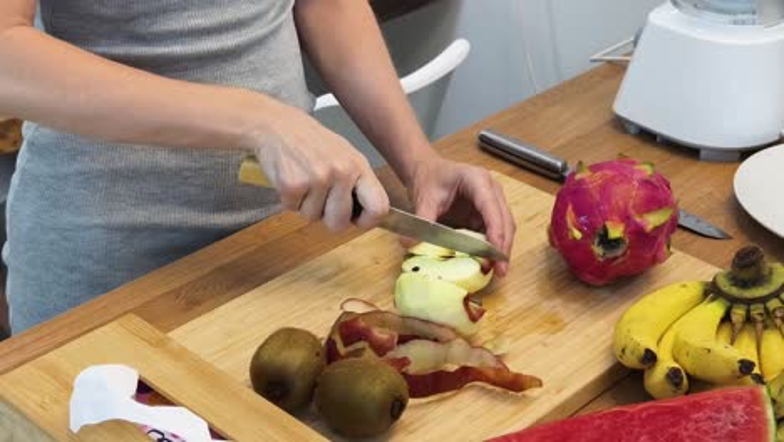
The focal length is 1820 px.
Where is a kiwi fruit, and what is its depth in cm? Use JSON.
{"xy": [287, 367], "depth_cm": 133.5}
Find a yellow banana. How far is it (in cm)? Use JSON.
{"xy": [652, 322], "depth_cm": 138.7}
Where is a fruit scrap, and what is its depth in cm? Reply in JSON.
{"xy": [421, 354], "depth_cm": 137.8}
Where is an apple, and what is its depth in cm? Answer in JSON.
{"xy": [451, 270], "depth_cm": 148.7}
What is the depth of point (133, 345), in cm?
139.8
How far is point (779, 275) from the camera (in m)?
1.372
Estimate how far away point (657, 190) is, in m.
1.485
